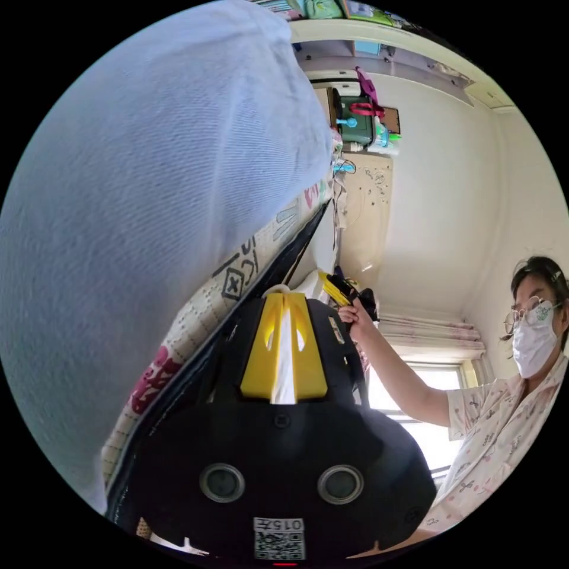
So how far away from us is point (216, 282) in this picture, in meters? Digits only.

0.200

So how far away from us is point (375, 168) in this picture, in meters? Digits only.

2.012

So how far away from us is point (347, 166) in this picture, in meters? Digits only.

1.655

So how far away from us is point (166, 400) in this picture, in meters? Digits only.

0.125

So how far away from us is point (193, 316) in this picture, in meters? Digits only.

0.172

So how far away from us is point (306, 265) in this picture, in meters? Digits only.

0.576

